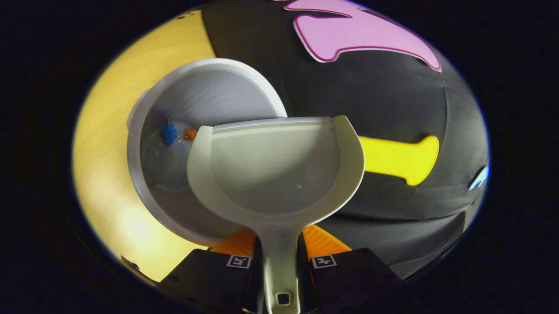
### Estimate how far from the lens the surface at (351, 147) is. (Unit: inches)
approximately 5.9 inches

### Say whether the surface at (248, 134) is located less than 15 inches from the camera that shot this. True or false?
true

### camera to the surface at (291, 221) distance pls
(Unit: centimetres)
approximately 12.5 centimetres

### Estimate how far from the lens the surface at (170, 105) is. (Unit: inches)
approximately 5.6 inches

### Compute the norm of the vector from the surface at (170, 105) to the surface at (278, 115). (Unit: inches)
approximately 6.4 inches

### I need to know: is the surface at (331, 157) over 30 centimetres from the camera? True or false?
false

